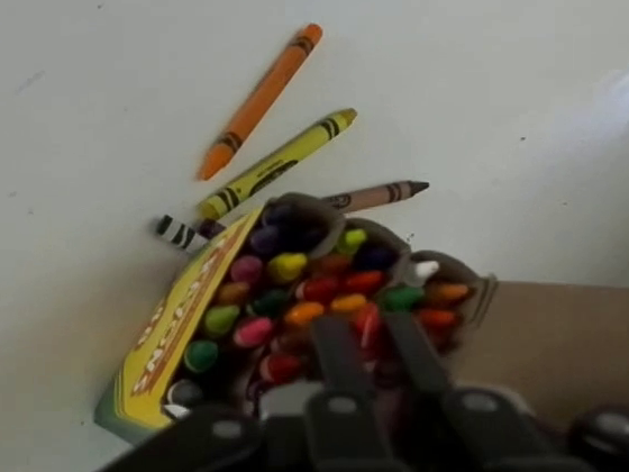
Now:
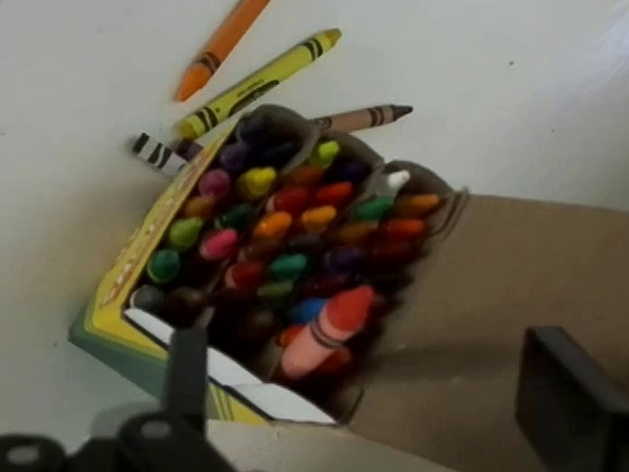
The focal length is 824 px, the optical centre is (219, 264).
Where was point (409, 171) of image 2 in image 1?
[437, 261]
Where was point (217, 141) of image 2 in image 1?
[242, 223]
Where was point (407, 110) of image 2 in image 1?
[423, 186]
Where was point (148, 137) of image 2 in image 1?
[172, 219]
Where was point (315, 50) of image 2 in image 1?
[331, 129]
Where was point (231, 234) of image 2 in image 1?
[265, 322]
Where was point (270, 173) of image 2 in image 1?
[300, 259]
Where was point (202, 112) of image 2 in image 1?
[224, 193]
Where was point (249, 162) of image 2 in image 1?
[279, 247]
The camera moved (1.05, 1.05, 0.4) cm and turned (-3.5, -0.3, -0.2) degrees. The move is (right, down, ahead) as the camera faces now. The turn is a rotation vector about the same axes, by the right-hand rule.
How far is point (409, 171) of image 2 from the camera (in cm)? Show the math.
Same point in image 1: (437, 261)
Lens distortion: small
Corrected for the turn = (437, 261) rotated by (3.5, 0.3, 0.2) degrees = (442, 211)
Parallax in y = 211 - 171 = 40 px
Pixels from centre = 211 - 264 = -53 px
Depth = (focal length · move down - pixels from centre · move ahead) / parallax = (824 · 1.05 - (-53) · 0.4) / 40 = (865.2 - (-21.2)) / 40 = 886.4 / 40 = 22.2 cm
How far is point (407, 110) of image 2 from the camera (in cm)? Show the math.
Same point in image 1: (423, 186)
Lens distortion: small
Corrected for the turn = (423, 186) rotated by (3.5, 0.3, 0.2) degrees = (430, 135)
Parallax in y = 135 - 110 = 25 px
Pixels from centre = 135 - 264 = -129 px
Depth = (focal length · move down - pixels from centre · move ahead) / parallax = (824 · 1.05 - (-129) · 0.4) / 25 = (865.2 - (-51.6)) / 25 = 916.8 / 25 = 36.7 cm
